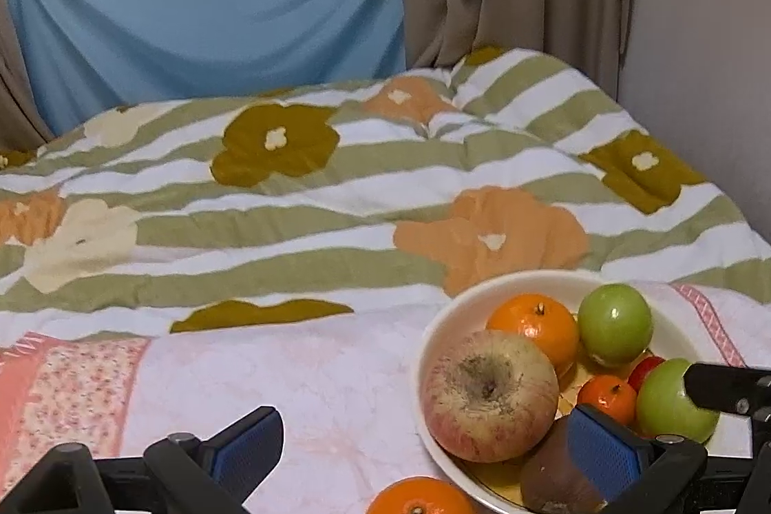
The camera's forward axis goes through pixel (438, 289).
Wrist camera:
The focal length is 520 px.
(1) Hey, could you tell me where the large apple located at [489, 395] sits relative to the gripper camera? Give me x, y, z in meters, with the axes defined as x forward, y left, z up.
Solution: (0.254, -0.032, -0.049)
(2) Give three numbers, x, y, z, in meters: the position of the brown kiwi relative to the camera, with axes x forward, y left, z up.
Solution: (0.246, -0.067, -0.098)
